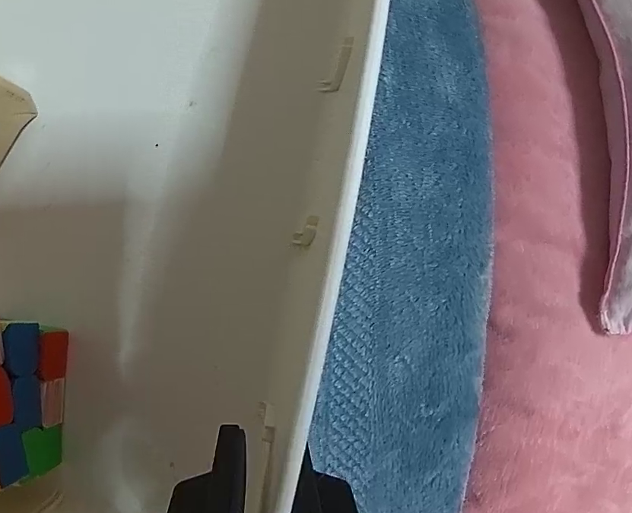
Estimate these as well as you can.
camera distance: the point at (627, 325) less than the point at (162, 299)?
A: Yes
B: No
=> B
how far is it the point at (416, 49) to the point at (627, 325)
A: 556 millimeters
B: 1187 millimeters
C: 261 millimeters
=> C
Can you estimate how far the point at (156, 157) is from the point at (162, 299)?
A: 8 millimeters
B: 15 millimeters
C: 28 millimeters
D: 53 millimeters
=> D
